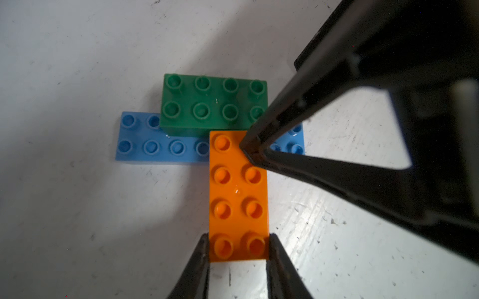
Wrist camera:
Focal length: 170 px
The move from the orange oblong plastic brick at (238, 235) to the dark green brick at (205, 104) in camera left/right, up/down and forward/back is 0.8 in left, 2.6 in up and 0.5 in forward.
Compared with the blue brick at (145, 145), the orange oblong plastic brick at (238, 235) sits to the right in the photo.
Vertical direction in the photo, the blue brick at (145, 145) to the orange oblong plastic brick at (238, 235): down.
